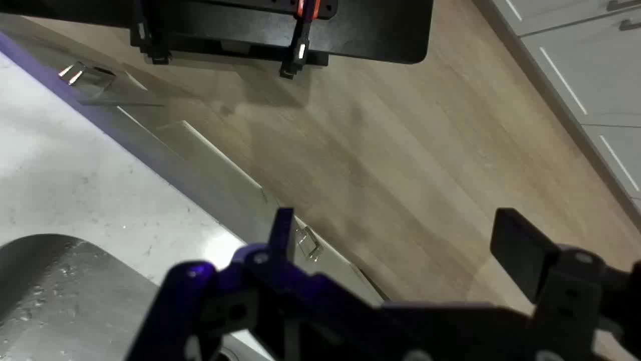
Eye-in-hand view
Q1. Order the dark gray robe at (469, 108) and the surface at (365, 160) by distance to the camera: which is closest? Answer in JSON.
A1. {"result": null}

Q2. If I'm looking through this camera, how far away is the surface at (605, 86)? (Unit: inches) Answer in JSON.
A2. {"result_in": 51.8}

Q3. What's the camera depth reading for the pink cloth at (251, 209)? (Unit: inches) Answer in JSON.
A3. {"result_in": null}

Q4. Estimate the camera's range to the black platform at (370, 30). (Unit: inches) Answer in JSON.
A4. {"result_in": 21.6}

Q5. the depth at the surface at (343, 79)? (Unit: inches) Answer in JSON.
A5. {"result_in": 53.8}

